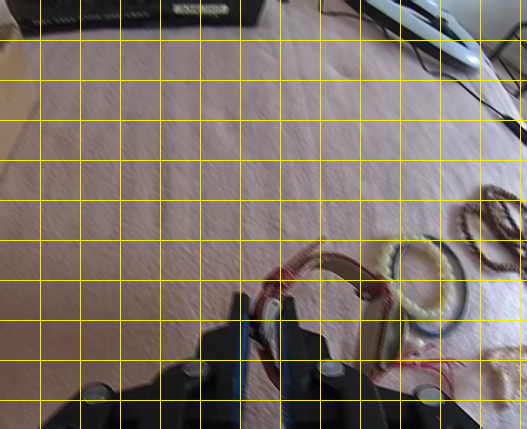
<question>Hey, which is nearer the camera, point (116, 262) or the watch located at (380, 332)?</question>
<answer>The watch located at (380, 332), by the look of it.</answer>
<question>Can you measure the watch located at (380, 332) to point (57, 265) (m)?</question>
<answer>Around 0.152 m.</answer>
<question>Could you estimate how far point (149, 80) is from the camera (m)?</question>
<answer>Looks like 0.206 m.</answer>
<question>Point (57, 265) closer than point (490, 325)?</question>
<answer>yes</answer>
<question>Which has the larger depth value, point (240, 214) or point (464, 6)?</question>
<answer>Point (464, 6) sits farther back.</answer>
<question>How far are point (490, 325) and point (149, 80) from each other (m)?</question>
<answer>Approximately 0.306 m.</answer>
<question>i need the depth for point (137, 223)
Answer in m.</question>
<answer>That's 0.160 m.</answer>
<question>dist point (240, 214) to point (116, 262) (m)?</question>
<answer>It's about 0.071 m.</answer>
